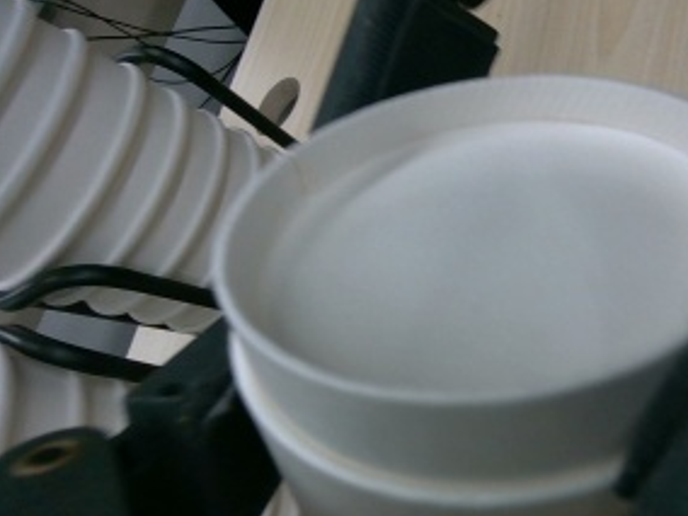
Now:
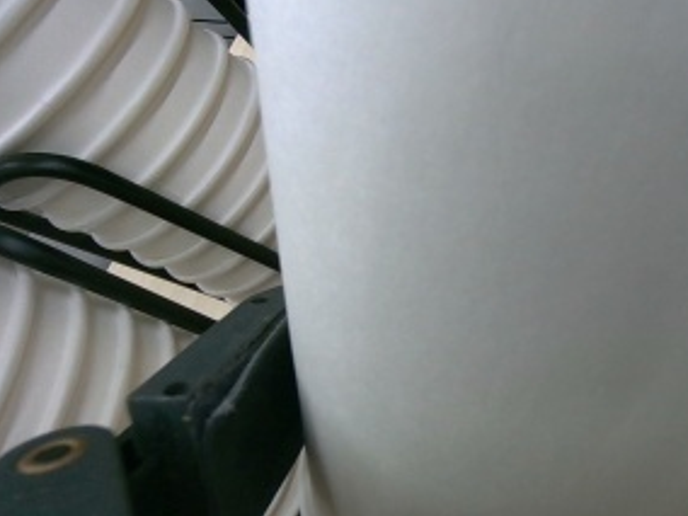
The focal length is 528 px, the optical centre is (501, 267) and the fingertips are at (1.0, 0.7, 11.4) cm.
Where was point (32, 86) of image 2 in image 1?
[58, 212]
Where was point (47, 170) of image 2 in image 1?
[81, 280]
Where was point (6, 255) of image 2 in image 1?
[56, 364]
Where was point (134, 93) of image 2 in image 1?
[147, 197]
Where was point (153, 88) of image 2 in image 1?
[164, 188]
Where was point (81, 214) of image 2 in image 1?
[116, 302]
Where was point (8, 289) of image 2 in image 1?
[63, 389]
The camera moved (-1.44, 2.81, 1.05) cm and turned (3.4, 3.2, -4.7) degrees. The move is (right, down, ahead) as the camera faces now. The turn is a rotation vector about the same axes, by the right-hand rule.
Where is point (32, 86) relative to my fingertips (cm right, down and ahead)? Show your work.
In image 1: (58, 212)
Lens distortion: small
With the camera's turn undone = (58, 212) rotated by (-3.4, -3.2, 4.7) degrees = (14, 203)
Disparity in y = 203 − 86 = 117 px
Pixels from centre = 203 − 267 = -64 px
Depth = (focal length × move down − pixels from centre × move ahead) ÷ disparity = (528 × 2.81 − (-64) × 1.05) ÷ 117 = (1483.68 − (-67.2)) ÷ 117 = 1550.88 ÷ 117 = 13.3 cm
Right of the camera = (x − centre x) × depth ÷ focal length = (32 − 501) × 13.3 ÷ 528 = -11.8 cm
Down from the camera = (y − centre y) × depth ÷ focal length = (86 − 267) × 13.3 ÷ 528 = -4.6 cm
Offset = (right, down, depth) − fingertips = (-11.8, -4.6, 13.3) − (1.0, 0.7, 11.4) = (-12.8, -5.3, 1.9) cm
Between the fingers? no
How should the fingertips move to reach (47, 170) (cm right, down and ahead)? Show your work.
In image 1: (81, 280)
Lens distortion: small
With the camera's turn undone = (81, 280) rotated by (-3.4, -3.2, 4.7) degrees = (29, 275)
Disparity in y = 275 − 170 = 105 px
Pixels from centre = 275 − 267 = 8 px
Depth = (focal length × move down − pixels from centre × move ahead) ÷ disparity = (528 × 2.81 − 8 × 1.05) ÷ 105 = (1483.68 − 8.4) ÷ 105 = 1475.28 ÷ 105 = 14.1 cm
Right of the camera ≈ -12.3 cm
Down from the camera ≈ -2.6 cm
Offset = (right, down, depth) − fingertips = (-12.3, -2.6, 14.1) − (1.0, 0.7, 11.4) = (-13.3, -3.3, 2.7) cm
Between the fingers? no
